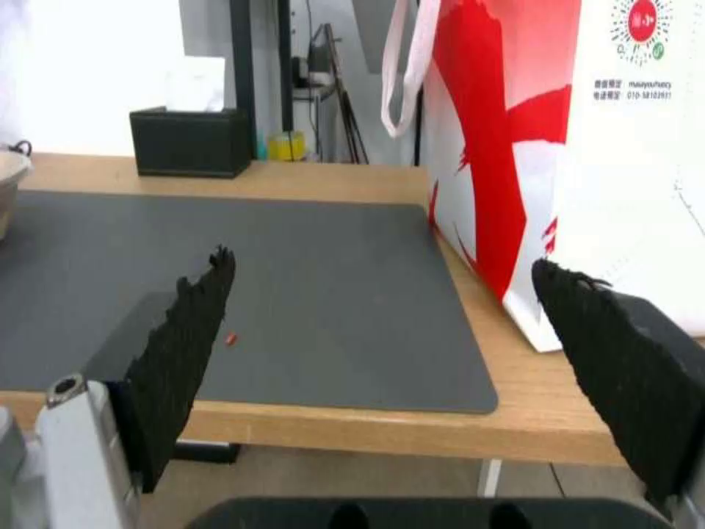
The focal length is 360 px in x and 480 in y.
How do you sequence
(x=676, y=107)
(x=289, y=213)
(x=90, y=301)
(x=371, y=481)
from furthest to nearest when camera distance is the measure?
(x=371, y=481)
(x=289, y=213)
(x=90, y=301)
(x=676, y=107)

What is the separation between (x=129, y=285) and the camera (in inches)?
14.83

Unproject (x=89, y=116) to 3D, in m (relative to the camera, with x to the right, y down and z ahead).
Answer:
(-0.640, -0.270, 0.843)

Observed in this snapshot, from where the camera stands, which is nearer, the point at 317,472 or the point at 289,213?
the point at 289,213

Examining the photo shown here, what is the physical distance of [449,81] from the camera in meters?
0.34

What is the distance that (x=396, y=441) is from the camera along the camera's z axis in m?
0.25

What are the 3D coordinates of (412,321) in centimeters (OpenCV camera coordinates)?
(5.4, 3.9, 33.0)

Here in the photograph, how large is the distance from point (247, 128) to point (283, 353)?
0.60 m

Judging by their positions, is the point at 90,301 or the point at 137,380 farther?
the point at 90,301

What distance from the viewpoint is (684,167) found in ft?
0.86

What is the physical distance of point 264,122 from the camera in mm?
1327

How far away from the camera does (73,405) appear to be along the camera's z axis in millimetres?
62

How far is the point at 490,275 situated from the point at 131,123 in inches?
27.41

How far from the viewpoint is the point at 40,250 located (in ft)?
1.43

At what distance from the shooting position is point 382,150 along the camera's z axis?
3.05 meters

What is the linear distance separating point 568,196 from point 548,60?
0.249ft

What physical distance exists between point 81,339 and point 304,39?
263.6 centimetres
